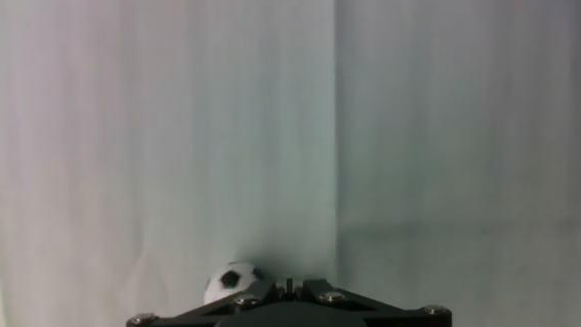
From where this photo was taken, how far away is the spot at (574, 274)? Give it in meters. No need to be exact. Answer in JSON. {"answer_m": 0.24}
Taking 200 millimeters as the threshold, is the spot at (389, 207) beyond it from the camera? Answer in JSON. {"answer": true}
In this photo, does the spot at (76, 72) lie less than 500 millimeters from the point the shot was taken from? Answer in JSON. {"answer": true}
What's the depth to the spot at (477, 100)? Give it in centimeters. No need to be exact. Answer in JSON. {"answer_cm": 23}
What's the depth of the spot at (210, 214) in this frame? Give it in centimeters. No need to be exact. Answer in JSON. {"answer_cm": 27}
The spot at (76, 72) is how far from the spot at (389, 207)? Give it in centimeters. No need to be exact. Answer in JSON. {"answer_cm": 19}
